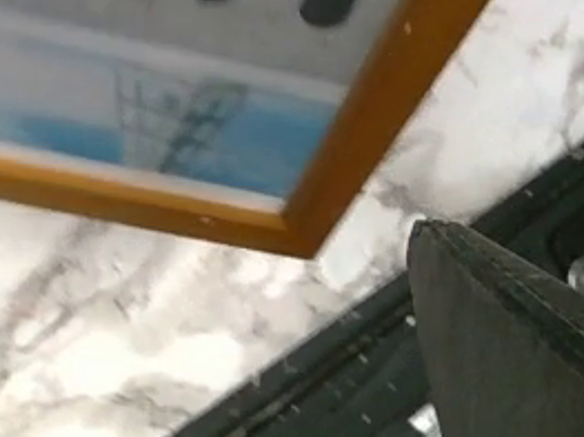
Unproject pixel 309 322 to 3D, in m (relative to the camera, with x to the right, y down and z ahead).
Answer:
(0.008, 0.054, 0.469)

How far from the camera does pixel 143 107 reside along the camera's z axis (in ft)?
0.980

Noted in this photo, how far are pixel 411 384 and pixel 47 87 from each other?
0.287 metres

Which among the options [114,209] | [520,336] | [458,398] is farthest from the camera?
[114,209]

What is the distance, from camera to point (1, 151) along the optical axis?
319 mm

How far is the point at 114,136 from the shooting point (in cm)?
31.2

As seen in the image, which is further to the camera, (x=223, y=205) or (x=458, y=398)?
(x=223, y=205)

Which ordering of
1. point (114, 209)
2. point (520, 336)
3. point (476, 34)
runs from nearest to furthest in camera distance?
point (520, 336), point (114, 209), point (476, 34)

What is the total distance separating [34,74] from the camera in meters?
0.285

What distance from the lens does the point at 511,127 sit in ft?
1.696

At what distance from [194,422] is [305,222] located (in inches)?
5.94

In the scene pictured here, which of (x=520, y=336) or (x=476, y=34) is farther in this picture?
(x=476, y=34)

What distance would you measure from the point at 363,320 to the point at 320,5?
25.3 centimetres

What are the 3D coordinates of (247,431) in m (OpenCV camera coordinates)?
(-0.024, 0.108, 0.458)

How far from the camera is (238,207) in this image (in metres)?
0.348

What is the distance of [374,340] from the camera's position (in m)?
0.486

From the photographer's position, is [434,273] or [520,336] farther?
[434,273]

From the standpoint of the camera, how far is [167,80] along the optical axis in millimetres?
288

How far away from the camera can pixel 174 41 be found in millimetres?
272

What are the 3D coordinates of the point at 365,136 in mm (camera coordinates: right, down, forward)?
(25, -29, 305)

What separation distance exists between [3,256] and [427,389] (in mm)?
243

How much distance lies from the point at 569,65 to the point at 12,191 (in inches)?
13.73

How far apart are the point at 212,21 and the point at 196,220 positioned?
0.339 ft
